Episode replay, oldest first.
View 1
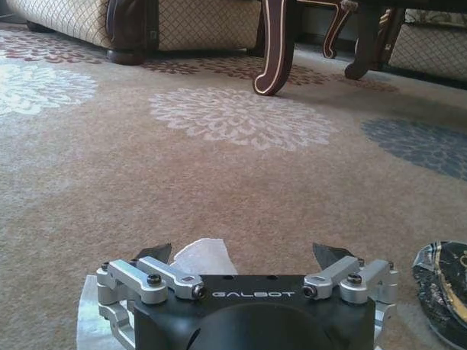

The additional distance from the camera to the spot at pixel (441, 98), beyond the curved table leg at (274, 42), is 41 centimetres.
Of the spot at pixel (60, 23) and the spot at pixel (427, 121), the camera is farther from the spot at pixel (60, 23).
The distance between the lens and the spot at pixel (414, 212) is 43 centimetres.
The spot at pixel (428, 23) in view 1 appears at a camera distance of 150 centimetres.
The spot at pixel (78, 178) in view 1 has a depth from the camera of 39 centimetres.
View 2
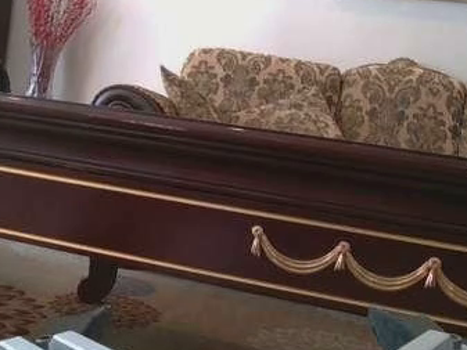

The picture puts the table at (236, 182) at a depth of 71 centimetres.
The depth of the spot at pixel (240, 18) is 284 centimetres.
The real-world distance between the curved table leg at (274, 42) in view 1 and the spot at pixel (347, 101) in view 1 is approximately 32 centimetres.
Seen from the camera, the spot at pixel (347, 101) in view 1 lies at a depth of 99 centimetres.
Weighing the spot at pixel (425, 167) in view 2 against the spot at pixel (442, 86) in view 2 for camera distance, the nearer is the spot at pixel (425, 167) in view 2.
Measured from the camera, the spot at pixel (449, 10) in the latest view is 264 centimetres away.
